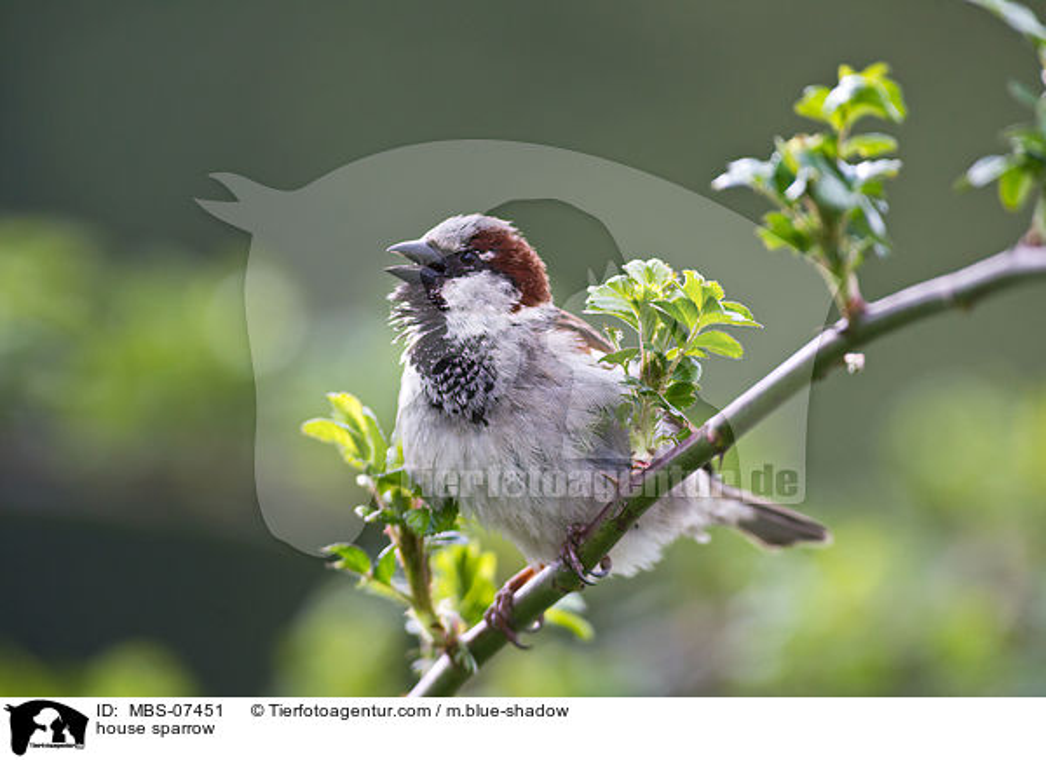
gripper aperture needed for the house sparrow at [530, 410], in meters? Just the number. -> 0.048
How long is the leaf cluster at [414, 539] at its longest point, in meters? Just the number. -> 0.055
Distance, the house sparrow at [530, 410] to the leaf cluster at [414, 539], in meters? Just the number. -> 0.050
